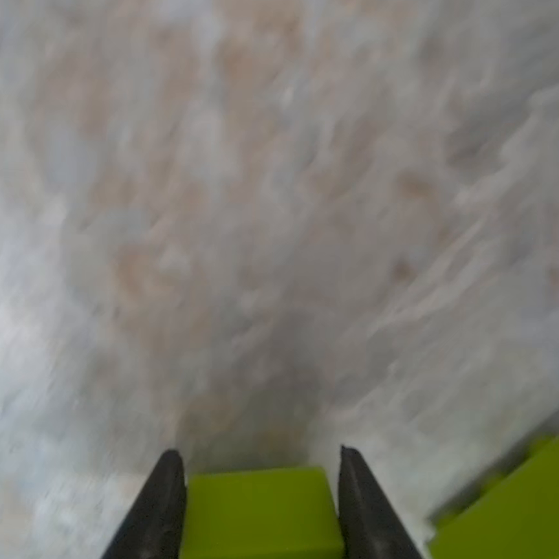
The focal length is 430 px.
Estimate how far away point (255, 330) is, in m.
0.094
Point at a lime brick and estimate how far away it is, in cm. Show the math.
Pixel: (261, 515)
Endpoints: (184, 526), (339, 526)
Size in the image = 339 − 184 = 155 px
Physical size ≈ 2.9 cm
Depth = focal length × physical size ÷ size in the image = 430 × 2.9 ÷ 155 = 8.0 cm
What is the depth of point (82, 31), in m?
0.072
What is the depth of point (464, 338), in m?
0.103
